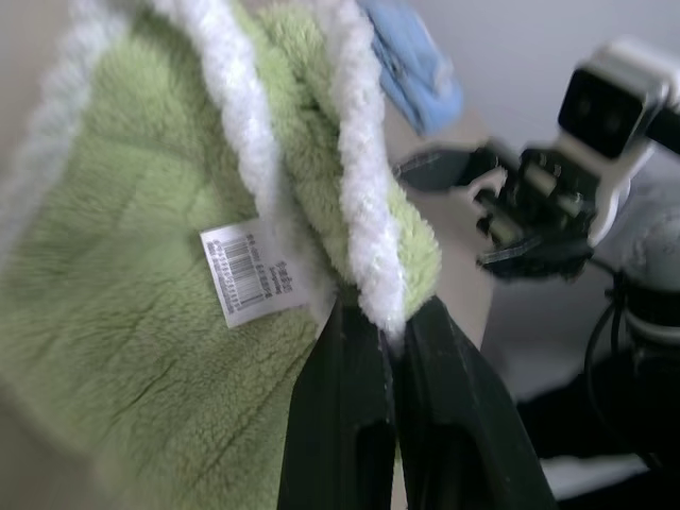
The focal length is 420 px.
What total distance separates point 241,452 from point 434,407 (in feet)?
0.211

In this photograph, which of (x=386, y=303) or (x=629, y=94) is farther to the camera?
(x=629, y=94)

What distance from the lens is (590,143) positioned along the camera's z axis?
21.8 cm

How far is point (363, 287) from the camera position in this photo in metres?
0.072

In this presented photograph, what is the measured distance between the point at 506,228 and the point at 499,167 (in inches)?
1.47

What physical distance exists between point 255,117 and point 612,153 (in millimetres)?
203

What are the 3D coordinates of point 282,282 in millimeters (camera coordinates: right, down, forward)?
(-15, 7, 110)

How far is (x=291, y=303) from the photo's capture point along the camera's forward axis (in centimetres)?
11.2

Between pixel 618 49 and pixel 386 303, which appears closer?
pixel 386 303

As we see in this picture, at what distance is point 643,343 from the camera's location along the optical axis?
333 millimetres

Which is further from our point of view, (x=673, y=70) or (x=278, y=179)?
(x=673, y=70)

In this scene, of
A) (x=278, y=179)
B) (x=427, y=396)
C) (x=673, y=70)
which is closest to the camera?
(x=427, y=396)

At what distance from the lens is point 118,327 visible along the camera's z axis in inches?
4.35

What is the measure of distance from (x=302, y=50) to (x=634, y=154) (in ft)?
0.675

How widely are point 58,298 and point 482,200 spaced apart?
219mm

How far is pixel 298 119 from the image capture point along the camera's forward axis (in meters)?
0.085

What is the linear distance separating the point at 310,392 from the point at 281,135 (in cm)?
5.1

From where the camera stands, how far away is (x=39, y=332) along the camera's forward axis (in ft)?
0.337

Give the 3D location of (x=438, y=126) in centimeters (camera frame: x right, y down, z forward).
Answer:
(11.4, -15.1, 48.5)

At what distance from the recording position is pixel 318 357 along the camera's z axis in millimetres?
67

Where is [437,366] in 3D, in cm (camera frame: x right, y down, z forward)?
(1.5, 1.7, 6.6)

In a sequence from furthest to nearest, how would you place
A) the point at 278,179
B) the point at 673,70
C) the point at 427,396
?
the point at 673,70 > the point at 278,179 > the point at 427,396

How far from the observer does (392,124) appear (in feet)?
1.414
